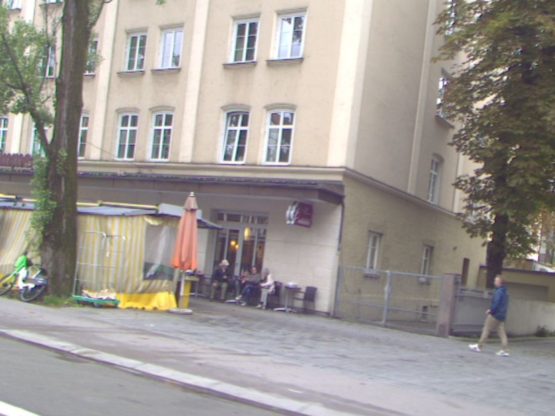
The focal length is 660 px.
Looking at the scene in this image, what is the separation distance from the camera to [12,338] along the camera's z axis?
406 inches

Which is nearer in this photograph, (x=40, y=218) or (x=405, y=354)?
(x=405, y=354)

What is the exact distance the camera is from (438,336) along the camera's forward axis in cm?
1683

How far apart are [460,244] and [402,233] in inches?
242

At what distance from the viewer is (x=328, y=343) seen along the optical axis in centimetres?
1301

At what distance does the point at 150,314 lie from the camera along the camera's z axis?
1469 cm

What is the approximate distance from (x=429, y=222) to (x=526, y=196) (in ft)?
17.8

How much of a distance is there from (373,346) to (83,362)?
6.50 meters

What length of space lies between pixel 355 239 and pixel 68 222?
8.60 meters

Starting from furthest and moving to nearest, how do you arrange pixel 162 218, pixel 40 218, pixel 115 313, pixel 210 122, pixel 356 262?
pixel 210 122 > pixel 356 262 > pixel 162 218 > pixel 40 218 > pixel 115 313

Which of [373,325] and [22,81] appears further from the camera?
[373,325]

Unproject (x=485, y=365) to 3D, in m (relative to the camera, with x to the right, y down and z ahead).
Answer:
(4.07, 2.96, 12.49)

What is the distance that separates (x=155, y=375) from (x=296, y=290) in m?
11.3

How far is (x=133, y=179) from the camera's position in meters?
22.4

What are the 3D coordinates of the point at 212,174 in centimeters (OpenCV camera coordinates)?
(-216, -105, 2237)

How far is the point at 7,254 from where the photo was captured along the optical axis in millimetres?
17118

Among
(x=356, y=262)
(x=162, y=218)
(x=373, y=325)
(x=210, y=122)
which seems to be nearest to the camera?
(x=162, y=218)

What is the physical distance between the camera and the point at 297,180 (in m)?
20.3

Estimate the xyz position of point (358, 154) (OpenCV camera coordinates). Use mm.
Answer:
(2449, -1534, 20027)

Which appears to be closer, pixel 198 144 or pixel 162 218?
pixel 162 218

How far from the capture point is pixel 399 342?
14.7m

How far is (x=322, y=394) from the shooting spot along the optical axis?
8105mm

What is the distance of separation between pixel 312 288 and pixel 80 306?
7.19m
